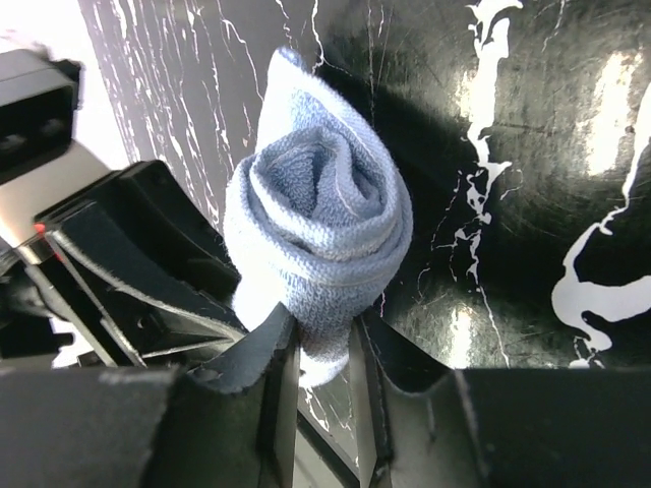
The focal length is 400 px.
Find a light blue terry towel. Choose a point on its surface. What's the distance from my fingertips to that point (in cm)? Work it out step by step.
Where the fingertips would meet: at (324, 300), depth: about 14.9 cm
Light blue terry towel: at (319, 224), depth: about 10.8 cm
Forward = object depth - fingertip depth = 10.8 - 14.9 = -4.1 cm
Right of the fingertips: about -0.1 cm
Down from the fingertips: about -2.6 cm
Total distance = sqrt(forward^2 + right^2 + down^2) = sqrt((-4.1)^2 + (-0.1)^2 + (-2.6)^2) = 4.9 cm
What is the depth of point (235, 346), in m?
0.093
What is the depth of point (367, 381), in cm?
7.9
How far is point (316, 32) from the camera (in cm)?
14.3
